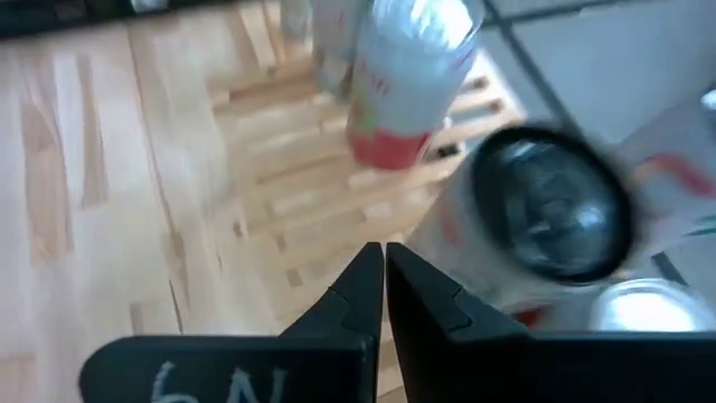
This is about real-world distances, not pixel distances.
The segment joining pixel (304, 49) and pixel (486, 83) has a length of 12in.
The distance separating pixel (212, 333) and pixel (225, 143) is roughly 8in.
Along the camera's viewing axis, pixel (304, 49) is 21in out.
The depth gap between pixel (361, 148) and the farther pixel (212, 333) is 5in.
In camera coordinates, pixel (486, 83) has a depth of 13in.
